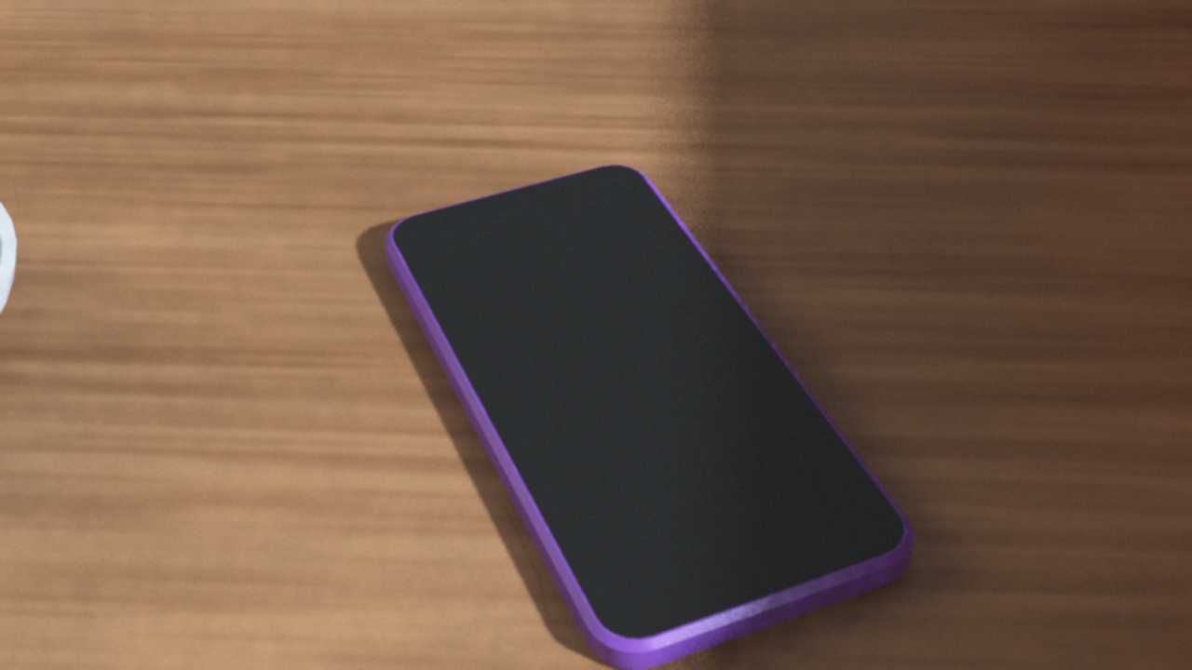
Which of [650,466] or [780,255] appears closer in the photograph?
[650,466]

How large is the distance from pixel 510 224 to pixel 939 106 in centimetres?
12.8

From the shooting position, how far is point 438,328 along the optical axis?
0.365 meters

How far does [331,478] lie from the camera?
1.124 feet

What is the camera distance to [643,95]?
448 mm

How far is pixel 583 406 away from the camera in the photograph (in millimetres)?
346

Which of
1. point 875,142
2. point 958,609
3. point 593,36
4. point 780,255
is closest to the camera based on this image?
point 958,609

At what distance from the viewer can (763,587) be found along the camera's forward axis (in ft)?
1.014

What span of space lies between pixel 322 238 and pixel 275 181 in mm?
28

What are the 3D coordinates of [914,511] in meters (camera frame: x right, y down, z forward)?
(0.065, 0.036, 0.334)

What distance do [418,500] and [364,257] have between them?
0.082 meters

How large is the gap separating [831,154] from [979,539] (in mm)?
133

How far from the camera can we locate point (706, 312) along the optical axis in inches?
14.49

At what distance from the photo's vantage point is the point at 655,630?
30.2cm

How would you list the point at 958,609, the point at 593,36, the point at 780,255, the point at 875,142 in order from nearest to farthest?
the point at 958,609
the point at 780,255
the point at 875,142
the point at 593,36

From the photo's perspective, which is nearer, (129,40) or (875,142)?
(875,142)

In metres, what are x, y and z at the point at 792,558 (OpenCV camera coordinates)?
(0.038, 0.043, 0.314)

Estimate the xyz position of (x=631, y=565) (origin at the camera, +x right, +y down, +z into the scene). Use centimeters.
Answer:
(0.7, 4.4, 31.4)

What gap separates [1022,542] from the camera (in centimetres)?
32.7

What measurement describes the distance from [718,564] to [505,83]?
0.186 metres

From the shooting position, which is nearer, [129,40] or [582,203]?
[582,203]

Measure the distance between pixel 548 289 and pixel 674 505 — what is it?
0.234 ft

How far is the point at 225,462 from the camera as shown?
1.136 ft
